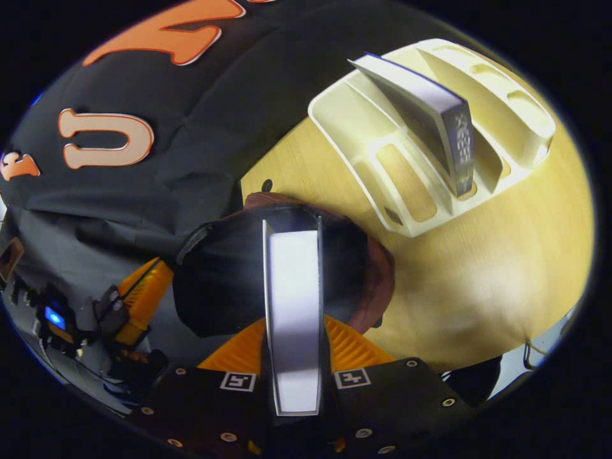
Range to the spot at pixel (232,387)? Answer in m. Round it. Looks like 0.05 metres.
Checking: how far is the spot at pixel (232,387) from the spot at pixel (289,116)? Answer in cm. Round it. They're about 60 centimetres apart.
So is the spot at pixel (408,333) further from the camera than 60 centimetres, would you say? No.
